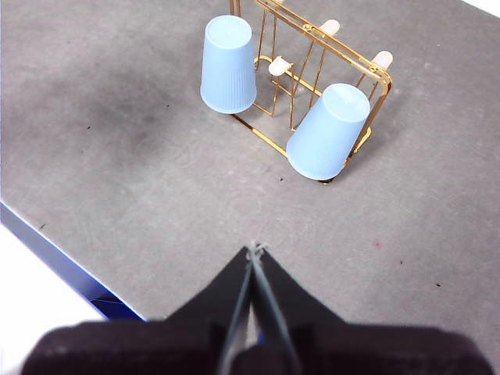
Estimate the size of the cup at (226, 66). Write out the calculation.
Physical size ≈ 11.8 cm
Opposite edges: (222, 16), (230, 112)
Size in pixels = sqrt((230 - 222)^2 + (112 - 16)^2) = 96 px
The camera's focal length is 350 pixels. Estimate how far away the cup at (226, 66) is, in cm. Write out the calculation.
Depth = focal length * physical size / size in pixels = 350 * 11.8 / 96 = 43.0 cm
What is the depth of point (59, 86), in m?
0.557
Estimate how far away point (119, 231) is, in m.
0.470
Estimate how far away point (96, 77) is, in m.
0.567
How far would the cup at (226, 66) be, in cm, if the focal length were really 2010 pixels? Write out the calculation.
Depth = focal length * physical size / size in pixels = 2010 * 11.8 / 96 = 247.1 cm
